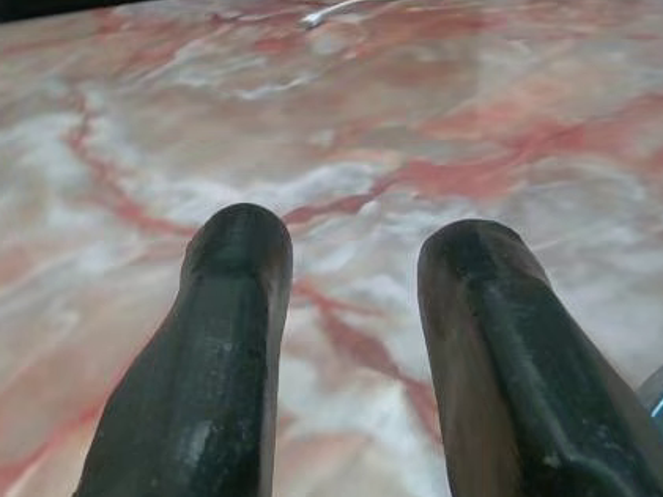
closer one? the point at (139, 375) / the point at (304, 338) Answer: The point at (139, 375).
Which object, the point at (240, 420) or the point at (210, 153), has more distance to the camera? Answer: The point at (210, 153) is further away.
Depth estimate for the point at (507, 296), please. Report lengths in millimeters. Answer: Somewhere near 77 millimeters.
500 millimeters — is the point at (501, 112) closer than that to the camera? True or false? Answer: True.
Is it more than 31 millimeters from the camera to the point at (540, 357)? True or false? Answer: True.
